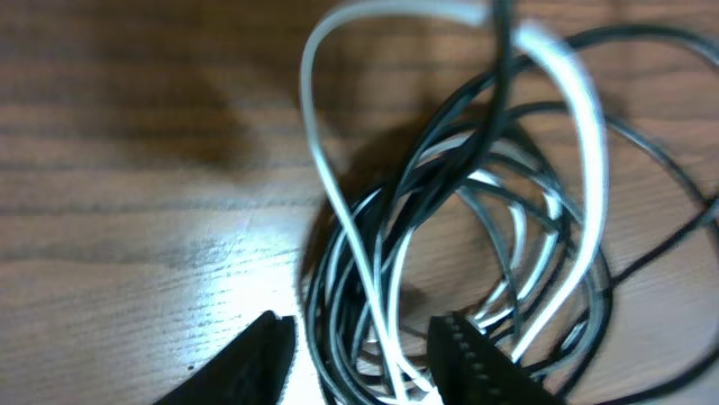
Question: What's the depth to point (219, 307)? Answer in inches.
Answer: 5.5 inches.

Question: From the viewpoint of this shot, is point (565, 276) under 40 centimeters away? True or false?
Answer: True.

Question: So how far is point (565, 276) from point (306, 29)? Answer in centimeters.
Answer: 18.5 centimeters.

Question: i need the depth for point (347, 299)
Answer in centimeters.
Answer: 14.3 centimeters.

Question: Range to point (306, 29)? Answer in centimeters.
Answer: 12.0 centimeters.

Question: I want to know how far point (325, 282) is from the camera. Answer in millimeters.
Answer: 138 millimeters.

